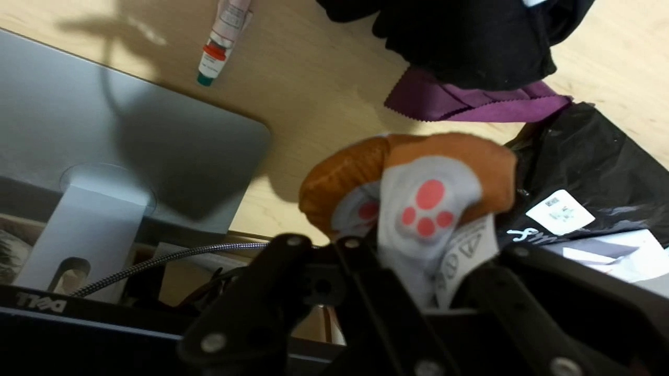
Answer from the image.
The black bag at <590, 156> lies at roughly 373 millimetres from the camera.
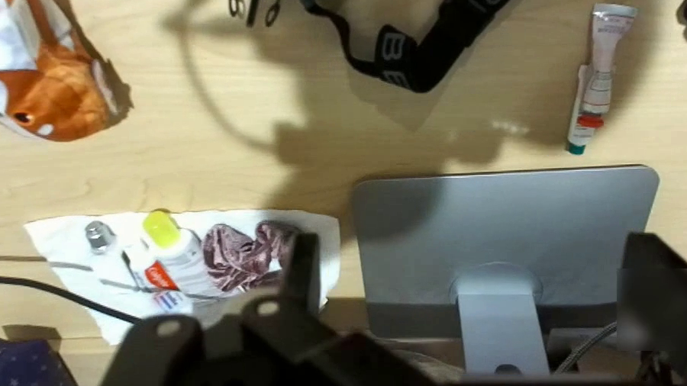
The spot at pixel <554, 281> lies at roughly 505 millimetres from the camera.
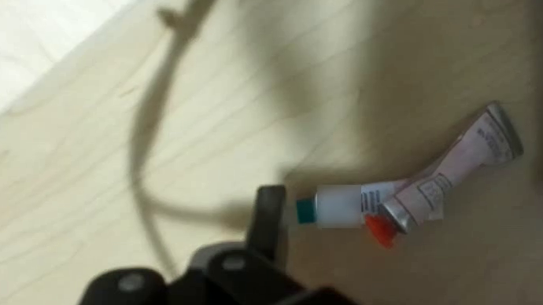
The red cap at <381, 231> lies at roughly 245 millimetres from the camera.
